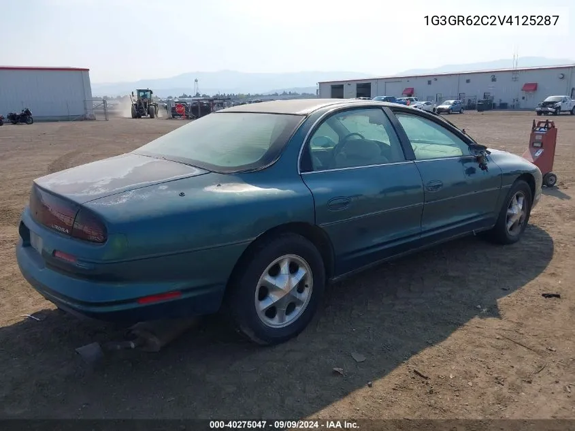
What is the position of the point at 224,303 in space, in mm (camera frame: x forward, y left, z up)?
(2965, 395, -554)

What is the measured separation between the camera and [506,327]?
11.4 feet

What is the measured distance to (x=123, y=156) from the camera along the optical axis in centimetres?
375

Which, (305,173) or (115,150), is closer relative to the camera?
(305,173)

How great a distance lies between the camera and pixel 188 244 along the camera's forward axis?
267cm

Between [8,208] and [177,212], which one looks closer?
[177,212]

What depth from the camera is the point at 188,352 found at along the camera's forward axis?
125 inches

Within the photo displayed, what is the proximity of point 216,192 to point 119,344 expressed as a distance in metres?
1.10

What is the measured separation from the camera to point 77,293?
255 centimetres

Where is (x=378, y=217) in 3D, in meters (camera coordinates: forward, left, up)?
(3.64, -0.71, -0.02)

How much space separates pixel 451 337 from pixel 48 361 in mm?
2730

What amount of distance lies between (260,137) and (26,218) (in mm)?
1731

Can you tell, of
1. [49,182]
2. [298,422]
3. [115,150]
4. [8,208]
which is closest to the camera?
[298,422]

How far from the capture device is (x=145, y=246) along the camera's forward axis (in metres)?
2.55

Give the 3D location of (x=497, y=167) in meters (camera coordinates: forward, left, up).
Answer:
(4.79, -2.14, 0.49)

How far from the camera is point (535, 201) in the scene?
17.9 feet

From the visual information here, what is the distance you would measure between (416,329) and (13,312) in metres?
3.10

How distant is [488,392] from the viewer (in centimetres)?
276

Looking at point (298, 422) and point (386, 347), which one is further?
point (386, 347)

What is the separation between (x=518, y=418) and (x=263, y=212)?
1836mm

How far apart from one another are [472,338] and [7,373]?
3.08 metres

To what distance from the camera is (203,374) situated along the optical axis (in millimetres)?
2920

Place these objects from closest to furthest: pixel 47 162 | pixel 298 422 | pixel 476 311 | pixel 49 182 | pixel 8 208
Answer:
pixel 298 422
pixel 49 182
pixel 476 311
pixel 8 208
pixel 47 162
